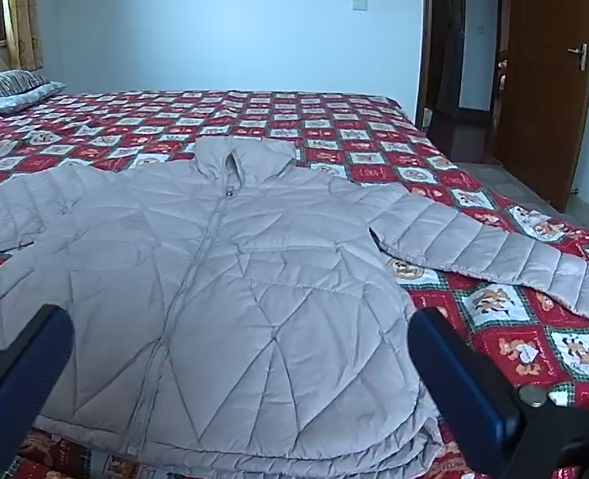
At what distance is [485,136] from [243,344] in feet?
13.497

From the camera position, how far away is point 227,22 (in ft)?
7.414

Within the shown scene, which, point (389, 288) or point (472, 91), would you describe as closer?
point (389, 288)

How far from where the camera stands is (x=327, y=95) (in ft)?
5.326

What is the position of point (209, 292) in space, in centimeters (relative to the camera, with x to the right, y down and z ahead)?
(-8.8, 5.7, 41.6)

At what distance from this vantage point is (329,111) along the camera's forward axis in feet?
4.252

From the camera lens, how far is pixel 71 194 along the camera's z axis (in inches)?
23.15

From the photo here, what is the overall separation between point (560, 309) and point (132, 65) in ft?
8.807

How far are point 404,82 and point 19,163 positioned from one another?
2.358m

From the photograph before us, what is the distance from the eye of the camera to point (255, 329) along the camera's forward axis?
369 mm

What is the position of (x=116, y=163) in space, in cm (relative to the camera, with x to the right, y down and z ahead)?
(-39.0, -16.5, 81.9)

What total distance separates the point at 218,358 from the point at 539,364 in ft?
1.035

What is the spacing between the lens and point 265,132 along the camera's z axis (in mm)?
1072

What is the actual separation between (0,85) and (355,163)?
4.993 feet

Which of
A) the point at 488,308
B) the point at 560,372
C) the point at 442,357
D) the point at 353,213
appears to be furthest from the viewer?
the point at 353,213

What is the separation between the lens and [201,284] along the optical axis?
431 millimetres

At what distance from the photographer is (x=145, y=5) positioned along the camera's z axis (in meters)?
2.162

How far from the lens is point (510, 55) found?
97.59 inches

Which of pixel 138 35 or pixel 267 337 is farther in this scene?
pixel 138 35

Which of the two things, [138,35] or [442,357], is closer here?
[442,357]

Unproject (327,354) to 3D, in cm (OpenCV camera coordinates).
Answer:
(3.0, 10.0, 34.3)

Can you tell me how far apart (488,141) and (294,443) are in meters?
3.954

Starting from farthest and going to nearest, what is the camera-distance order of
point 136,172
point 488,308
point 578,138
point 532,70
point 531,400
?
point 532,70 → point 578,138 → point 136,172 → point 488,308 → point 531,400
